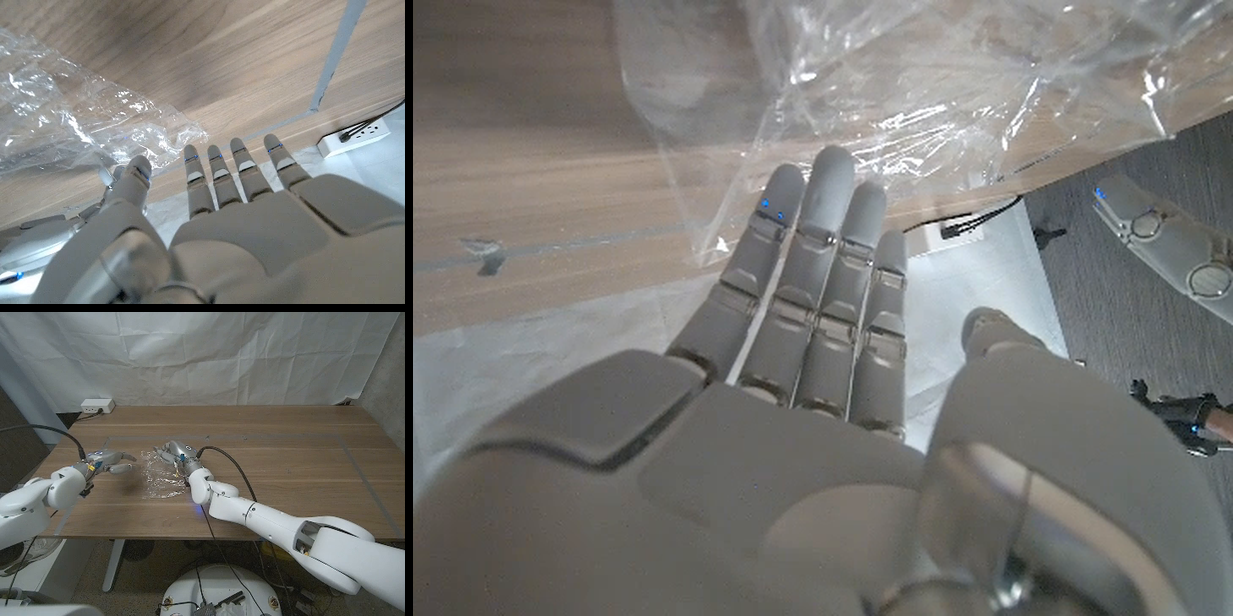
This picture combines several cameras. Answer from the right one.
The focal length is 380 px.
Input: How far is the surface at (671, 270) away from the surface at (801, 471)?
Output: 412 mm
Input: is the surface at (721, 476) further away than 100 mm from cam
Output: no
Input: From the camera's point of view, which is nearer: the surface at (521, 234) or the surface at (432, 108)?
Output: the surface at (432, 108)
